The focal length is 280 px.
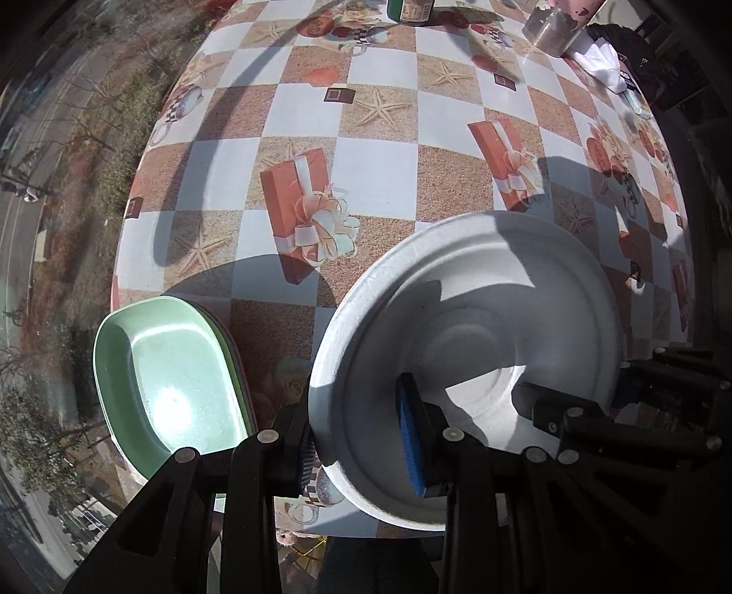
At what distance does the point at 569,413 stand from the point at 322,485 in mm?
178

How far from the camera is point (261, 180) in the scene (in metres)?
0.19

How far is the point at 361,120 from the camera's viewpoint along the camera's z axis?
0.637 feet

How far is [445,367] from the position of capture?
12.7 centimetres

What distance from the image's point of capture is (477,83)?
19.6cm

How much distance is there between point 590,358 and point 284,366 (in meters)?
0.19

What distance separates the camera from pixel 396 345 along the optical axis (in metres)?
0.12

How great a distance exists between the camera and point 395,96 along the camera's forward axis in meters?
0.20

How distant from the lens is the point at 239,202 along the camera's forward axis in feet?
0.63

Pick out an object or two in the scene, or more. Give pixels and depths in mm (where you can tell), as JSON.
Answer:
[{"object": "white cloth", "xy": [604, 59]}, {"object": "white foam plate", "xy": [480, 328], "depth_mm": 124}, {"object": "dark green jar", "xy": [412, 10]}, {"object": "checked tablecloth", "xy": [384, 150], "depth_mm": 194}, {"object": "shiny metal container", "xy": [559, 28]}]

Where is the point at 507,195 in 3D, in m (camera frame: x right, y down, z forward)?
(0.123, -0.096, 0.197)

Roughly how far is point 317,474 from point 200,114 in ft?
1.09

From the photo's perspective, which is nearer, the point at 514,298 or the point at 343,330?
the point at 343,330

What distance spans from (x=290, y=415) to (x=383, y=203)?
0.16 meters

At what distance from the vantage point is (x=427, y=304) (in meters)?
0.11

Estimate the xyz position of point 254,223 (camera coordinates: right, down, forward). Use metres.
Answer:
(-0.078, -0.065, 0.191)

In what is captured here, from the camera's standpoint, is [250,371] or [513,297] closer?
[513,297]
